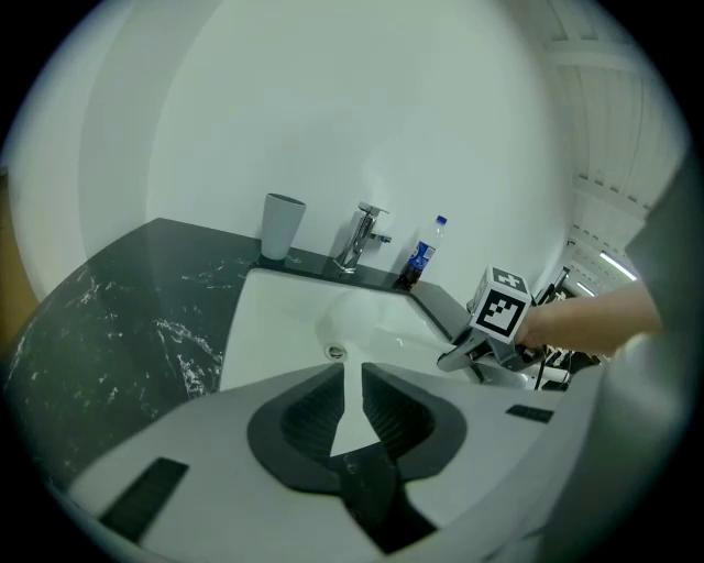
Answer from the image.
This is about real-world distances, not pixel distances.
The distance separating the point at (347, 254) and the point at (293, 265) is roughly 15 cm.
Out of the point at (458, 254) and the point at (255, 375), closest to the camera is the point at (255, 375).
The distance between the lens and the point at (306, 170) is 34 cm.
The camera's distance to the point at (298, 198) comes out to 37 cm.
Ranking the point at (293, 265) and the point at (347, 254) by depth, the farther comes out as the point at (347, 254).
